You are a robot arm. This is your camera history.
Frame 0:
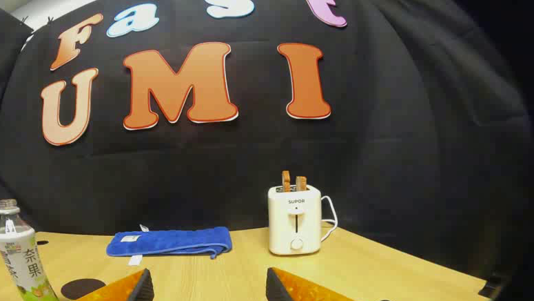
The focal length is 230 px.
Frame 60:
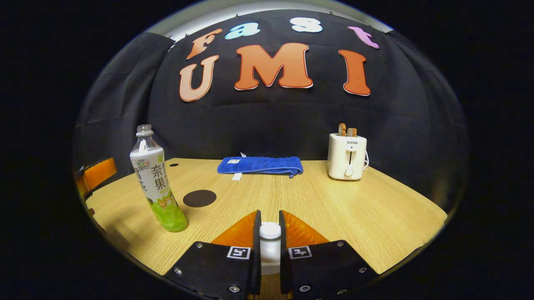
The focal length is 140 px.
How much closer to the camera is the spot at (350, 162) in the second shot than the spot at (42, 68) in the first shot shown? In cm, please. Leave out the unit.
11.5

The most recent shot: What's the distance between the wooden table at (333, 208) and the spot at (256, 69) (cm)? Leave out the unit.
69.7

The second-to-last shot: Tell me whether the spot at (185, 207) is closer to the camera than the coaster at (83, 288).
No

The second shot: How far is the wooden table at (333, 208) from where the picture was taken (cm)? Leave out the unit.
25.6

